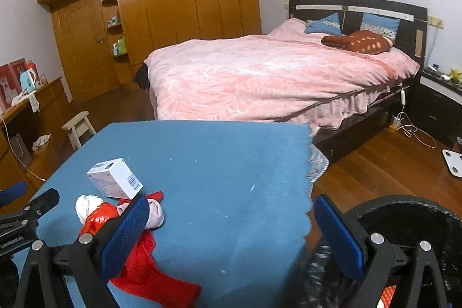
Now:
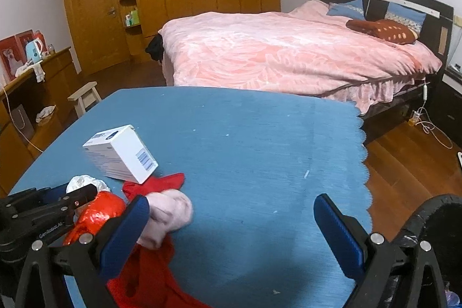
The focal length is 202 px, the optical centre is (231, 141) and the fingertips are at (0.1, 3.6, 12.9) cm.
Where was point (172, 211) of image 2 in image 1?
[151, 215]
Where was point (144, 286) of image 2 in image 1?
[132, 267]
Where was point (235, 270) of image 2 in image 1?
[196, 256]
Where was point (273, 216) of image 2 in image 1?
[225, 219]
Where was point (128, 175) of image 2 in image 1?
[122, 194]
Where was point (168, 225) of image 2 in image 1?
[149, 225]
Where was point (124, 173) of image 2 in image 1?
[119, 192]
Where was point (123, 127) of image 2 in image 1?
[117, 160]
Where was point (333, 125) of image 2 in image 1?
[283, 146]
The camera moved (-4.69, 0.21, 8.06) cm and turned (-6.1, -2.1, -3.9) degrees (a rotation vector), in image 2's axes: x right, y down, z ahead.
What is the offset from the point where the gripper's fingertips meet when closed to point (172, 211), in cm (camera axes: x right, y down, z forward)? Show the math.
Same point in image 1: (151, 215)
Lens distortion: too large to triangulate
Depth by eye ~ 16.0 cm
Right of the camera ~ -5.1 cm
Down from the camera ~ 6.0 cm
Offset = (right, down, depth) - fingertips = (-5.1, 6.0, 16.0) - (0.1, 3.6, 12.9) = (-5.2, 2.4, 3.1) cm
Is that point where the fingertips would close? no
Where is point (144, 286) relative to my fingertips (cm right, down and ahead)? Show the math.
Same point in image 1: (132, 267)
Lens distortion: noticeable, but triangulation still works here
With the camera's turn undone = (132, 267) rotated by (6.1, 2.1, 3.9) degrees = (139, 231)
Disparity in y = 231 - 286 = -55 px
Pixels from centre = 231 - 141 = 90 px
Depth = (focal length * move down - pixels from centre * move ahead) / disparity = (202 * 0.21 - 90 * 8.06) / (-55) = (42.42 - 725.4) / (-55) = -682.98 / (-55) = 12.4 cm
Right of the camera ~ -7.3 cm
Down from the camera ~ 12.1 cm
Offset = (right, down, depth) - fingertips = (-7.3, 12.1, 12.4) - (0.1, 3.6, 12.9) = (-7.4, 8.5, -0.5) cm
Is that point where the fingertips would close? no
